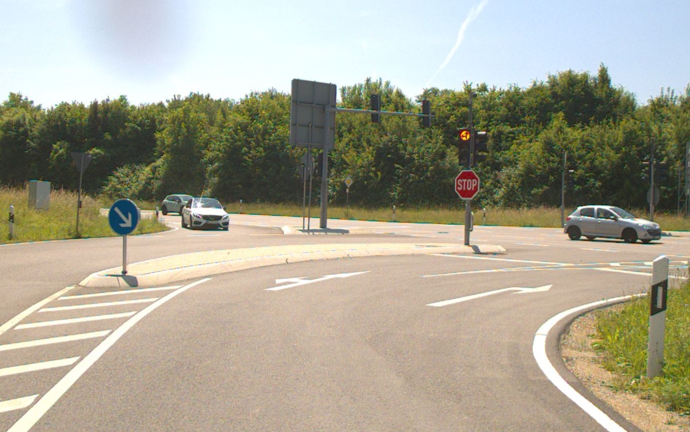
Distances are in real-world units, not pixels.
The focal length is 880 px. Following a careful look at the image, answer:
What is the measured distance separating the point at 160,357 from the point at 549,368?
11.4 feet

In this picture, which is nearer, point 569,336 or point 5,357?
point 5,357

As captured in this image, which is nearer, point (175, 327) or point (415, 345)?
point (415, 345)

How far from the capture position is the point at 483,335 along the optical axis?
32.1 ft

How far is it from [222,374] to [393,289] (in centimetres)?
720

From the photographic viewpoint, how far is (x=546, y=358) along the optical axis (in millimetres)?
8410

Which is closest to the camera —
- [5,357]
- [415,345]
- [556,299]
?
[5,357]

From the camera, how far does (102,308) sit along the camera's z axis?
11326 mm

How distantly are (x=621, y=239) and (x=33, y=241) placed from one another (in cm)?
2323

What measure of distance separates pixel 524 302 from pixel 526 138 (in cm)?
6406

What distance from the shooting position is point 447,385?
708 centimetres

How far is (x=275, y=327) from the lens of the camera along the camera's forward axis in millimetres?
9998

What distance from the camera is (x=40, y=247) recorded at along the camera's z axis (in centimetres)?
2310

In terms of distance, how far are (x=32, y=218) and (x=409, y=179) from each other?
4615 centimetres

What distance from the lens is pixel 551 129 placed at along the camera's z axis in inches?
2823

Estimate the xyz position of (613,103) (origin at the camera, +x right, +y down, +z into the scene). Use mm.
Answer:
(23038, -9217, 77246)

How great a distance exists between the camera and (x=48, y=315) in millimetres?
10432

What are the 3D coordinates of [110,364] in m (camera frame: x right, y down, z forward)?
(-2.01, 1.22, 7.56)

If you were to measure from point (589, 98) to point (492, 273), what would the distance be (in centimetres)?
6310

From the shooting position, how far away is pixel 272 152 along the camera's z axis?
258 ft

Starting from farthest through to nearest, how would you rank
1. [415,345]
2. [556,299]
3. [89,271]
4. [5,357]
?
[89,271], [556,299], [415,345], [5,357]

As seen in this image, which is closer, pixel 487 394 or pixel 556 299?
pixel 487 394

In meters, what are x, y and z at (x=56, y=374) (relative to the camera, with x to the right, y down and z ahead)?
(-2.35, 1.22, 7.11)
